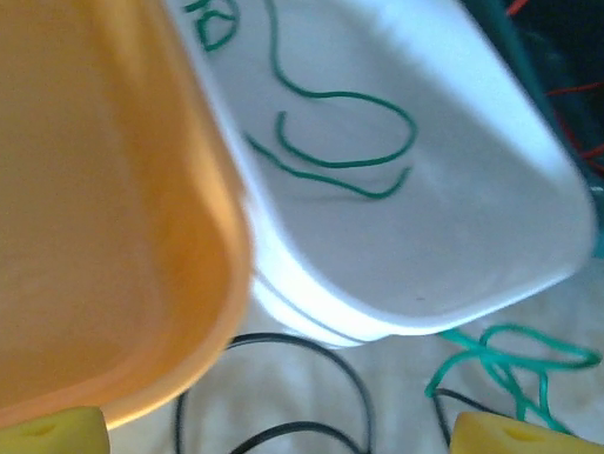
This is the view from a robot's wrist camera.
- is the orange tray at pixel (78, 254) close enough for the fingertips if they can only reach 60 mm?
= no
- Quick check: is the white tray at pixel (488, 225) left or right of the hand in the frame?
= right
